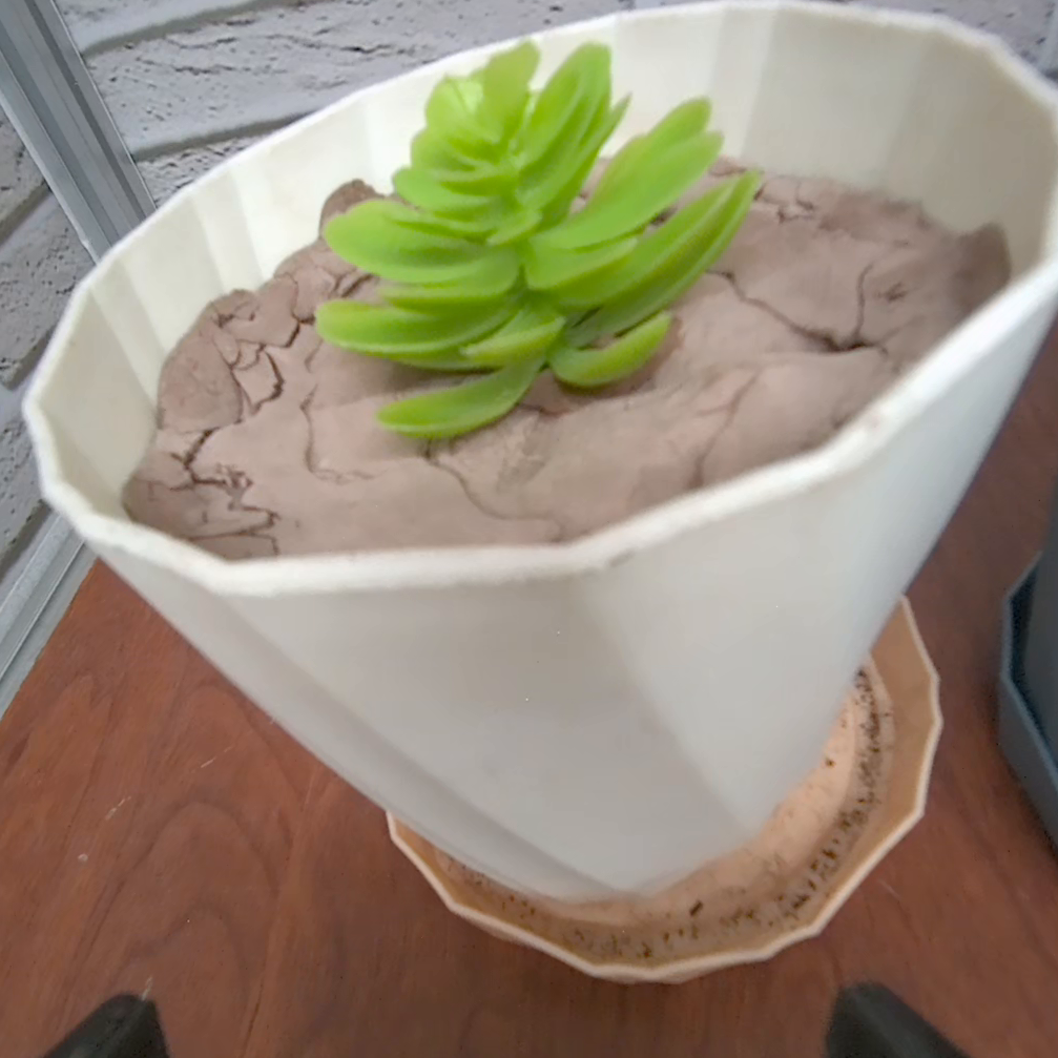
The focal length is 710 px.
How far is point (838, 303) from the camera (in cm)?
10.1
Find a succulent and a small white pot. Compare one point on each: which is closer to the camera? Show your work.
Succulent: pixel (520, 287), depth ~ 10.0 cm
Small white pot: pixel (576, 703), depth ~ 7.2 cm
Comparison: 7.2 < 10.0
Closer: small white pot
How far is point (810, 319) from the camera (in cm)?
10.1
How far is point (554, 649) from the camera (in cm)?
6.5
